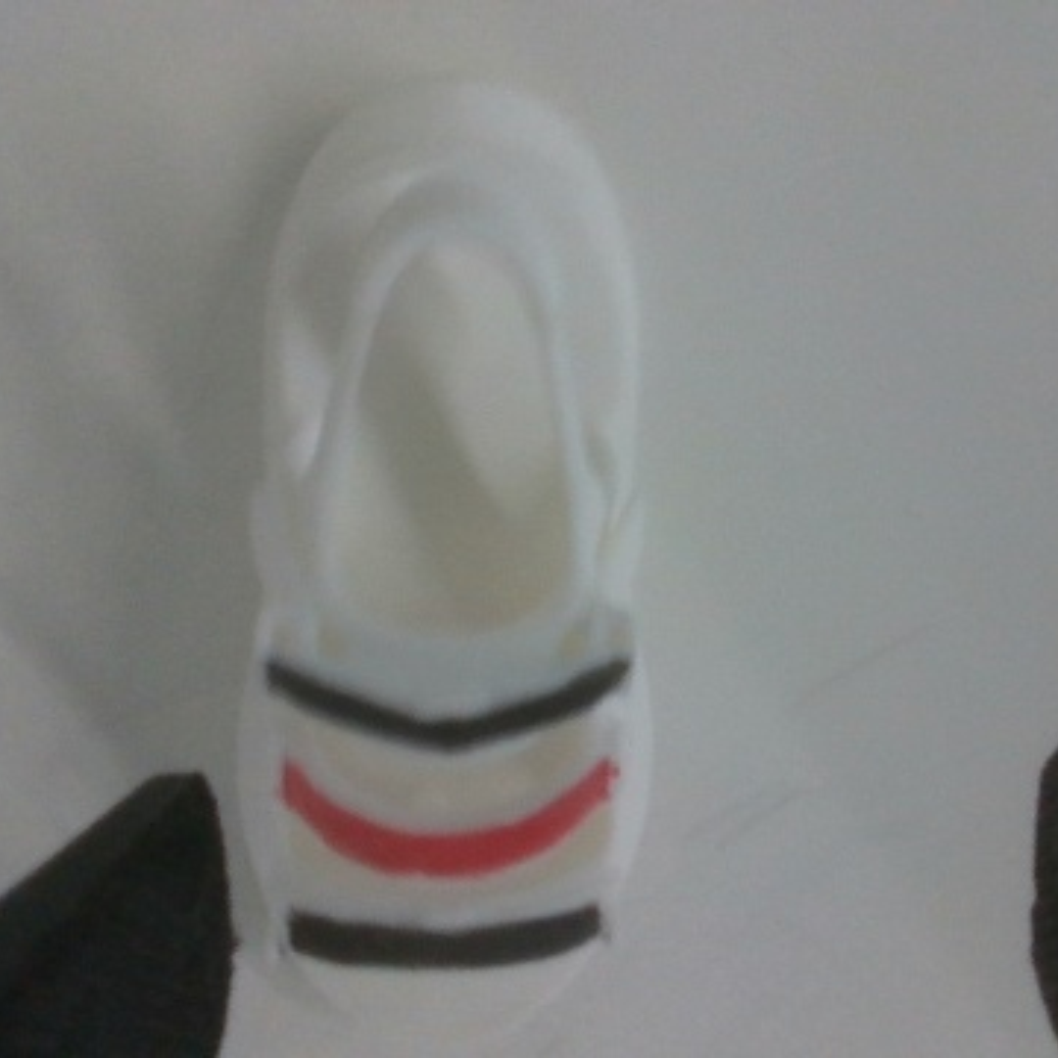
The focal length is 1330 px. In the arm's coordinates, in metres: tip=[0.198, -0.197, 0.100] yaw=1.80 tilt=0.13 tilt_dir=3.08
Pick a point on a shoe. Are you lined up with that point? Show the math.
Shoe: pixel (445, 559)
Spot straight below the gripper: (612, 677)
Gap right in the picture ~ -0.022 m
Gap up in the picture ~ 0.012 m
Picture right, in the arm's axes = (cos(yaw), sin(yaw)) = (cos(1.80), sin(1.80)) = (-0.227, 0.974)
Picture up, in the arm's axes = (-sin(yaw), cos(yaw)) = (-0.974, -0.227)
Move = gap right * picture right + gap up * picture up = -0.022 * (-0.227, 0.974) + 0.012 * (-0.974, -0.227) = (-0.007, -0.024) m
New position = tip + move = (0.198, -0.197) + (-0.007, -0.024) = (0.191, -0.221) m
Distance to move = sqrt((-0.007)**2 + (-0.024)**2) = 0.025 m
Lined up (within 0.02 m)? 0.025 >= 0.02, so no
